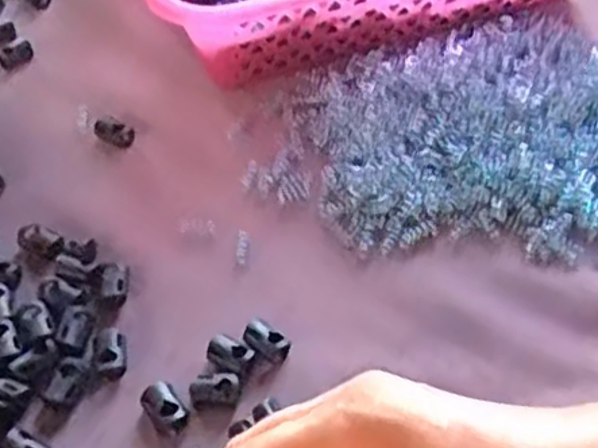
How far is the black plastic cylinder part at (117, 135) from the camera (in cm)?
43.9
